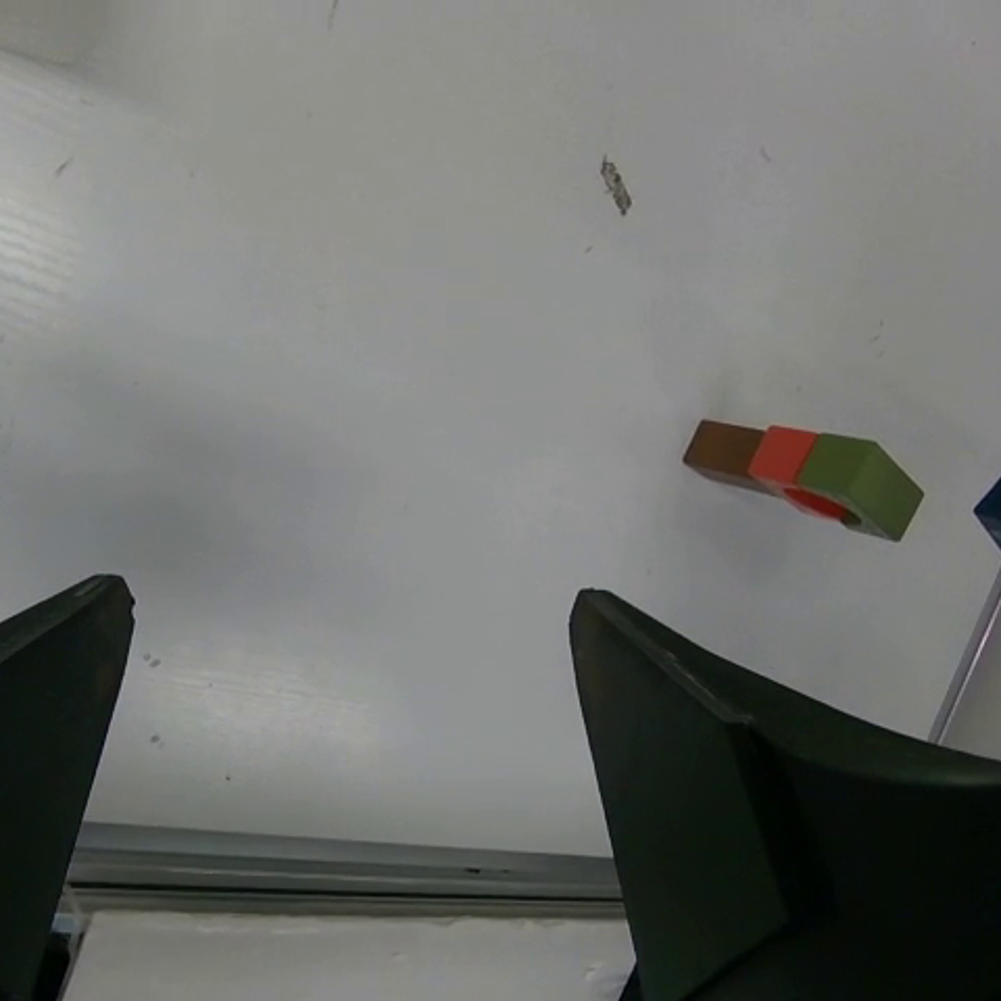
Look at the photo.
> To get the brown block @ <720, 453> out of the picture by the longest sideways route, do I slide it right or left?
Left
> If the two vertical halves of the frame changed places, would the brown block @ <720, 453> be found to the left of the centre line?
Yes
